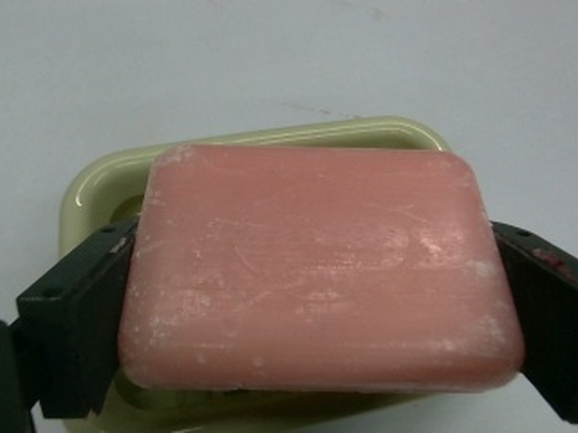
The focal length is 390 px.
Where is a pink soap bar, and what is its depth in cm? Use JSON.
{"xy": [318, 284], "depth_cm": 7.1}
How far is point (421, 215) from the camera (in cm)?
7.9
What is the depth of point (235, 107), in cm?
17.0
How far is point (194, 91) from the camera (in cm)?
17.2
